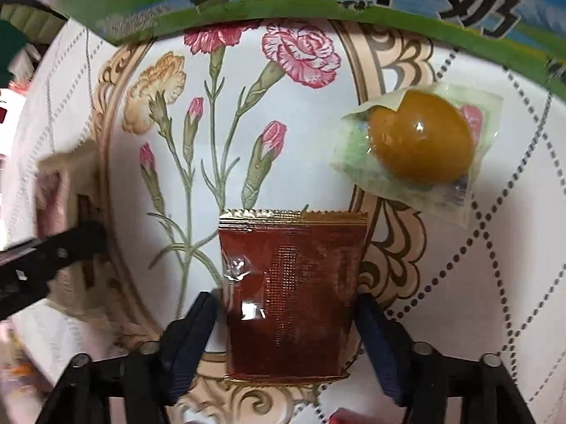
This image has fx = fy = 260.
How far from the camera would you say the brown sachet is?
Answer:
~10 cm
How far from the camera would you say the wrapped egg is?
Answer:
~7 cm
How far from the camera would you say the flowered tablecloth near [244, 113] is?
Answer:
~10 cm
What's the minimum gripper opening that fits around the brown sachet?
Answer:
~5 cm
